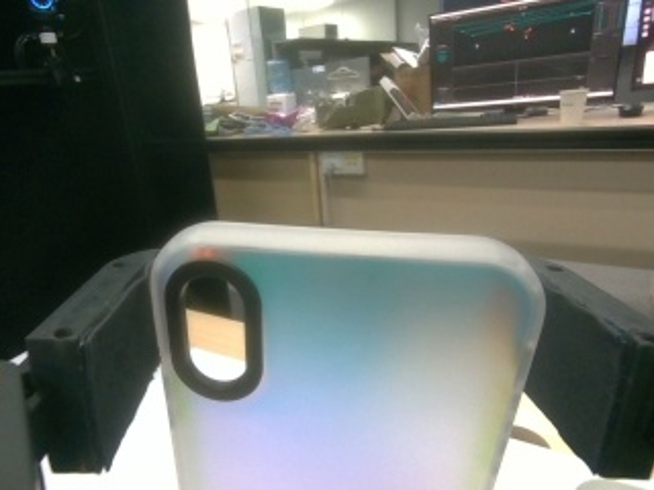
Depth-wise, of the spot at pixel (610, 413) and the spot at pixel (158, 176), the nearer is the spot at pixel (610, 413).
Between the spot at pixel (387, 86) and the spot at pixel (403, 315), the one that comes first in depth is the spot at pixel (403, 315).
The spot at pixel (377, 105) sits 1.71 m from the camera.
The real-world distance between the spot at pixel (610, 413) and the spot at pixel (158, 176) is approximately 1.53 m.
